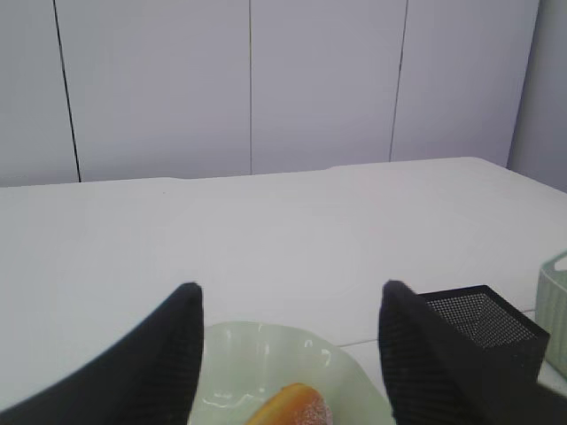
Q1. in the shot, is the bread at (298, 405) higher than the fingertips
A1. No

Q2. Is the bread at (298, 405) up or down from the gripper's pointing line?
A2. Down

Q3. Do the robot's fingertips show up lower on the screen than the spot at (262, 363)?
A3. No

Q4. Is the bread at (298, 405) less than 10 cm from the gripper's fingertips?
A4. No

